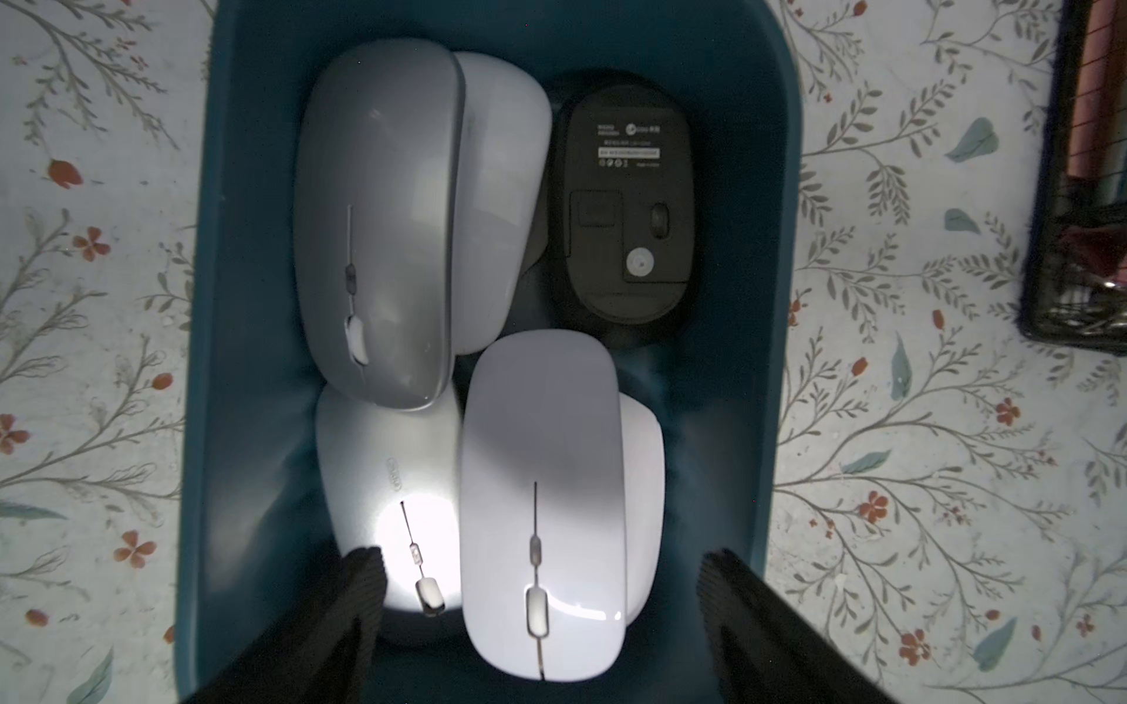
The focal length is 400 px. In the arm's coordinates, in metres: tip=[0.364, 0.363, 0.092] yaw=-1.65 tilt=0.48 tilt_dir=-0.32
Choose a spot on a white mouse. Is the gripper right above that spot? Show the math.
White mouse: at (542, 487)
Going straight down, the gripper lands at: (538, 514)
Error right in the image ≈ 0.001 m
Error up in the image ≈ 0.007 m
Image right, in the arm's axes = (cos(yaw), sin(yaw)) = (cos(-1.65), sin(-1.65)) = (-0.079, -0.997)
Image up, in the arm's axes = (-sin(yaw), cos(yaw)) = (0.997, -0.079)
Move = error right * image right + error up * image up = 0.001 * (-0.079, -0.997) + 0.007 * (0.997, -0.079) = (0.007, -0.002) m
Target = tip + move = (0.364, 0.363) + (0.007, -0.002) = (0.371, 0.361) m
Length of the move = sqrt(0.007^2 + (-0.002)^2) = 0.007 m
Lined up (within 0.02 m)? 0.007 < 0.02, so yes
